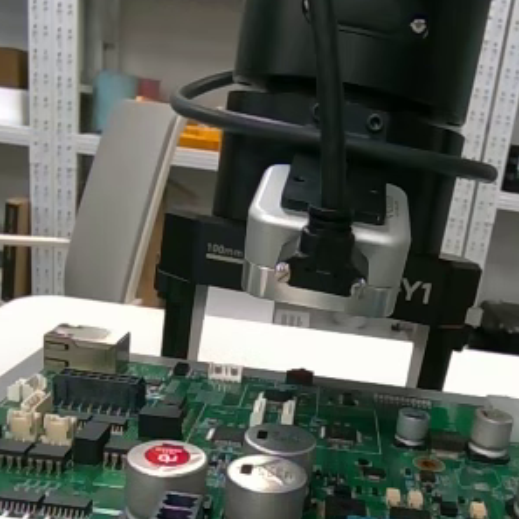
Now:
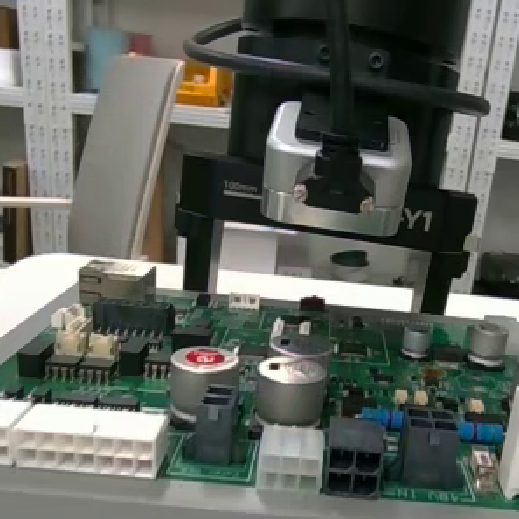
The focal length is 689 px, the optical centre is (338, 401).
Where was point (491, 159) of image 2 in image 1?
[491, 210]
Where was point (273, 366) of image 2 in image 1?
[246, 467]
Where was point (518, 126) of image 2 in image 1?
[518, 179]
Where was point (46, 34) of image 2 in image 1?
[55, 76]
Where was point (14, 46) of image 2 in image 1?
[24, 86]
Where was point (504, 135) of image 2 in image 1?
[504, 187]
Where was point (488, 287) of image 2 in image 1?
[486, 337]
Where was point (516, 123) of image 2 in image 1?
[516, 175]
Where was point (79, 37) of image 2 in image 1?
[88, 80]
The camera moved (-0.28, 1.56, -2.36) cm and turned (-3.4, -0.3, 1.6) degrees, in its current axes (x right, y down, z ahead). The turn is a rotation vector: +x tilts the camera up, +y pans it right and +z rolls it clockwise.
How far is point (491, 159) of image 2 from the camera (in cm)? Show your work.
Match in image 1: (491, 210)
Lens distortion: small
Without the rotation = (491, 210) rotated by (3.4, 0.3, -1.6) degrees = (492, 161)
Disparity in y = 161 - 159 = 2 px, too small to triangulate
Depth by eye ≈ 228.7 cm
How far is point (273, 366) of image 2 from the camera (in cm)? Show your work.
Match in image 1: (246, 467)
Lens distortion: small
Without the rotation = (246, 467) rotated by (3.4, 0.3, -1.6) degrees = (251, 428)
Disparity in y = 428 - 366 = 62 px
Pixels from centre = 428 - 401 = 27 px
Depth = (focal length × move down - pixels from centre × move ahead) / disparity = (689 × 1.56 - 27 × (-2.36)) / 62 = (1074.84 - (-63.72)) / 62 = 1138.56 / 62 = 18.4 cm
